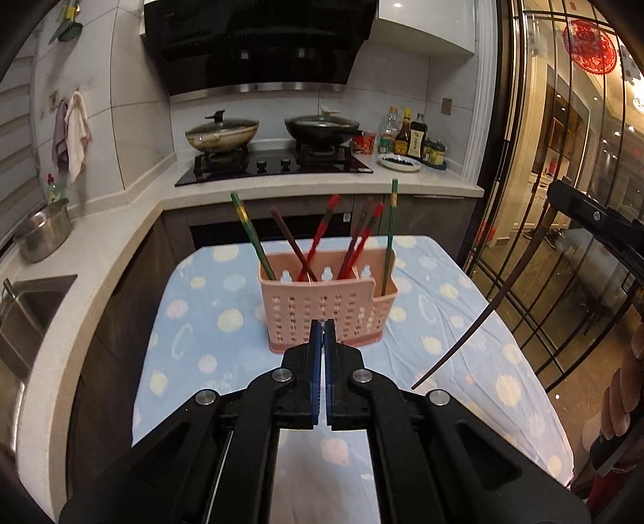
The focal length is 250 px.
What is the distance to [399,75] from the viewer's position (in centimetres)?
107.3

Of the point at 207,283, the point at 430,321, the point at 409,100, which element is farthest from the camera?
the point at 409,100

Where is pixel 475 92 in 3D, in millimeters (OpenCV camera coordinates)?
(721, -796, 794)

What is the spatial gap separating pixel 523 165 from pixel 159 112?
106.84 inches

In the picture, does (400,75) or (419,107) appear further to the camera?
(419,107)

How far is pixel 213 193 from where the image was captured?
2.368 ft

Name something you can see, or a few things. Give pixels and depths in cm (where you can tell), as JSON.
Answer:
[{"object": "blue dotted cloth", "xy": [208, 319], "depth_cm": 39.9}, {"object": "pink perforated utensil holder", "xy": [328, 307], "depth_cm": 30.9}, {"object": "stove", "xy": [278, 163]}]

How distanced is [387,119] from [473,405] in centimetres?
138.6

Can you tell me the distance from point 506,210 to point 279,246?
2.273 m

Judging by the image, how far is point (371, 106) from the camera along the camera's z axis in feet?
3.847

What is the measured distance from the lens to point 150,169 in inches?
32.04

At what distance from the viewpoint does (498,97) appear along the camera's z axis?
0.702 m

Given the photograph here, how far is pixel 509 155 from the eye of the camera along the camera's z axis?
77.2 centimetres

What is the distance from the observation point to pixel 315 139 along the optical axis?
0.923 metres

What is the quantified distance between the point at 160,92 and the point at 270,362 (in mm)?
1241

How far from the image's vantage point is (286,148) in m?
1.182

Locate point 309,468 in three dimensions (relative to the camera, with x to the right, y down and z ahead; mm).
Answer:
(-16, 250, 222)

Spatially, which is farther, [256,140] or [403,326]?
[256,140]
